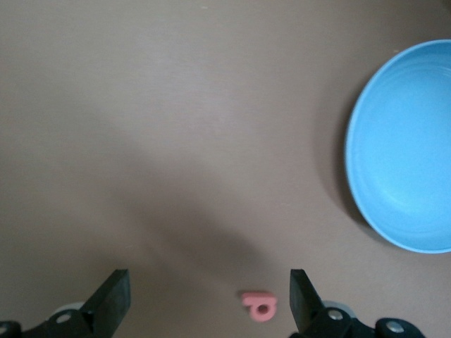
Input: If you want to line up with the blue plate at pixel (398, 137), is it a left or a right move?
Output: right
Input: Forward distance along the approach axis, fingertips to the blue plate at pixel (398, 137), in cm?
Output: 11.1
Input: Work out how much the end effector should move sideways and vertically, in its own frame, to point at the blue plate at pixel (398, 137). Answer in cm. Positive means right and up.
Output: [17.8, 8.7]
